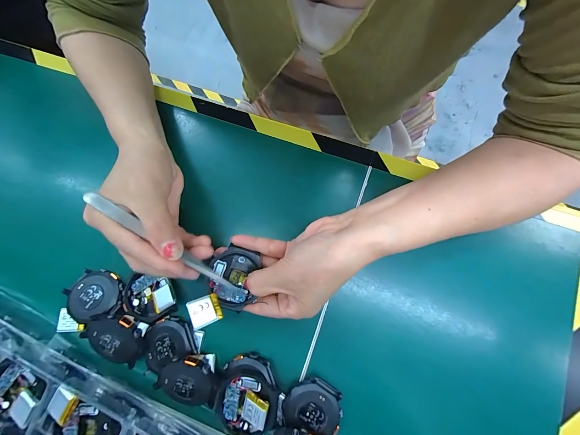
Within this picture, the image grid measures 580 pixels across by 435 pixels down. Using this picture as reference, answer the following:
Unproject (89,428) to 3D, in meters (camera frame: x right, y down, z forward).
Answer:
(-0.168, 0.177, 0.215)

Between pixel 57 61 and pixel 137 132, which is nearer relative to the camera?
pixel 137 132

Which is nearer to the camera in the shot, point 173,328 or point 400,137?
point 173,328

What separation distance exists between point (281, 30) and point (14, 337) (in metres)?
0.369

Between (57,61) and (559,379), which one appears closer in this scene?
(559,379)

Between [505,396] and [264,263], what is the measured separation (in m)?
0.281

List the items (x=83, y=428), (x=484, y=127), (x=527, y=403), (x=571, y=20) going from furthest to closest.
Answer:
(x=484, y=127) > (x=527, y=403) > (x=83, y=428) > (x=571, y=20)

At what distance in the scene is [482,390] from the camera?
0.282 metres

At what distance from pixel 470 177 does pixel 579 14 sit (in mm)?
103

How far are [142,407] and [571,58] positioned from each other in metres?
0.401

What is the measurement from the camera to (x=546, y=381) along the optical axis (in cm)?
23.3

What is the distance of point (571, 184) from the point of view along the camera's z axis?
194 millimetres

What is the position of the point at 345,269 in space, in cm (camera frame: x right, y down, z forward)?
(4.0, 3.8, 18.7)

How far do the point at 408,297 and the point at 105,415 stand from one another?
0.278 meters

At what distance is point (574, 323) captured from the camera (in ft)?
0.747

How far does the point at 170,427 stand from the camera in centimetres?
22.0

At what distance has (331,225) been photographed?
20.4cm

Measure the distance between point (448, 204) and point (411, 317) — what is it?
10.9 cm

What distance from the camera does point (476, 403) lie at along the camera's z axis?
28.1 centimetres

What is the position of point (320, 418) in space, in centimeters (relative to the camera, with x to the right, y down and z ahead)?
(2.5, 16.6, 21.1)

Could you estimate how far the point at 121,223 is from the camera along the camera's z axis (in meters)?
0.188

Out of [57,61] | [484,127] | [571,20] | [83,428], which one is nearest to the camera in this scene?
[571,20]

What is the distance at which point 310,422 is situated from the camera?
0.211 m
